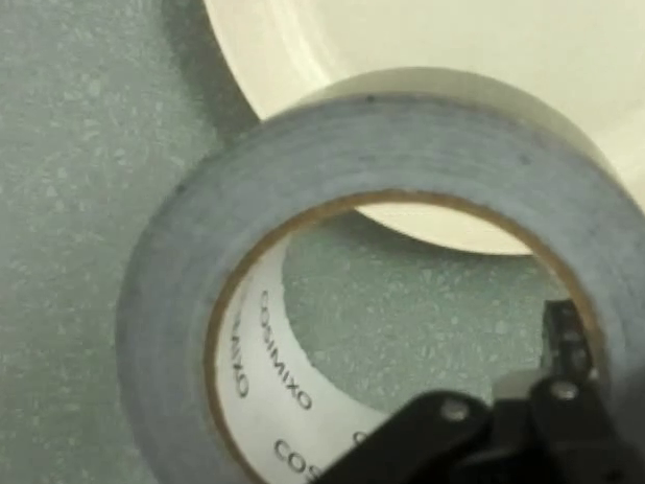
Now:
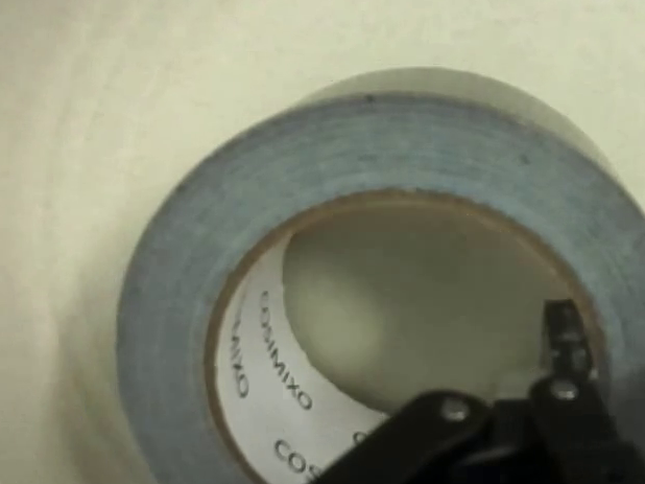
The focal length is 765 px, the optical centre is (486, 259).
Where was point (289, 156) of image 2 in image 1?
moved
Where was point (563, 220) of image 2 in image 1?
moved
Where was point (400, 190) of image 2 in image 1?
moved
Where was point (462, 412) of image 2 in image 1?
on the gripper
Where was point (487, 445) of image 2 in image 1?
on the gripper
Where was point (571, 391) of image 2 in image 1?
on the gripper
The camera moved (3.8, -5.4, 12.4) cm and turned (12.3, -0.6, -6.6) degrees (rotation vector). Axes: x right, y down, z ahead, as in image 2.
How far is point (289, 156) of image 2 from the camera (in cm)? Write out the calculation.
Match in image 1: it moved, so can't triangulate
Depth by eye: about 13.9 cm
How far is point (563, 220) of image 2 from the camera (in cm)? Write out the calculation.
Match in image 1: it moved, so can't triangulate
Depth by eye: about 14.3 cm
